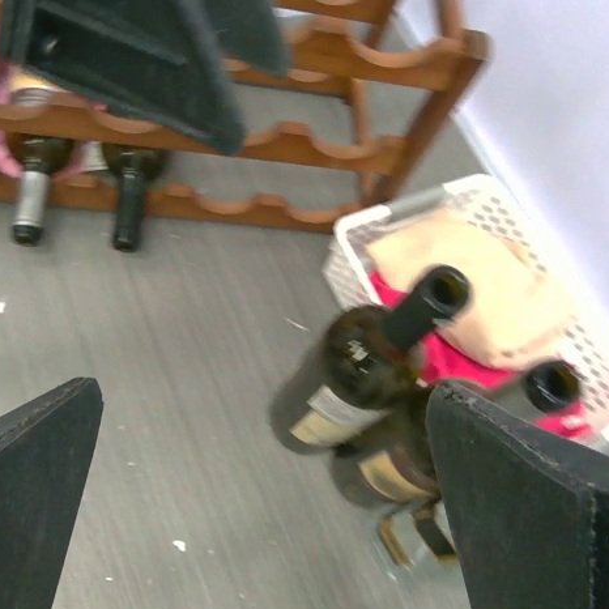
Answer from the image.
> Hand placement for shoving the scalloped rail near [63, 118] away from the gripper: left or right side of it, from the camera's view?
right
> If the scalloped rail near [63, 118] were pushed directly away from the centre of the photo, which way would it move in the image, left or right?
left
